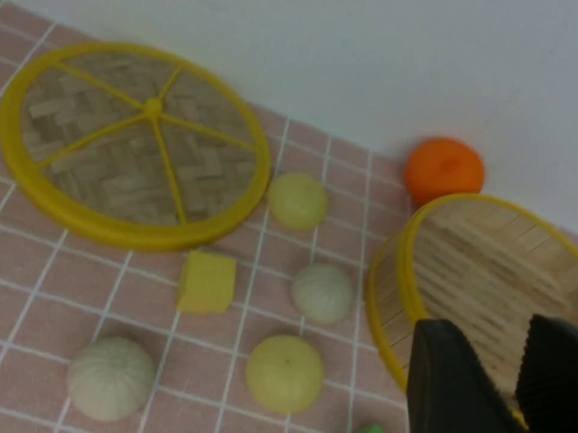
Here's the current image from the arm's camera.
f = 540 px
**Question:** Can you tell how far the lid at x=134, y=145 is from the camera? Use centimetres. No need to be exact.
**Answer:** I'd say 44 centimetres.

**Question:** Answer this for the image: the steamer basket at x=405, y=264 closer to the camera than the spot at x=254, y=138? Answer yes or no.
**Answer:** Yes

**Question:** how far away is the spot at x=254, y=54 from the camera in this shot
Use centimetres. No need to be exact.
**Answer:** 53 centimetres, roughly.

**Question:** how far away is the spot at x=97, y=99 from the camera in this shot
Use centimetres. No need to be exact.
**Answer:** Somewhere near 46 centimetres.

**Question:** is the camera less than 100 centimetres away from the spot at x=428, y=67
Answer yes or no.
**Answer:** Yes

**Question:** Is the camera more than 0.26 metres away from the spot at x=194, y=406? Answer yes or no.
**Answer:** Yes

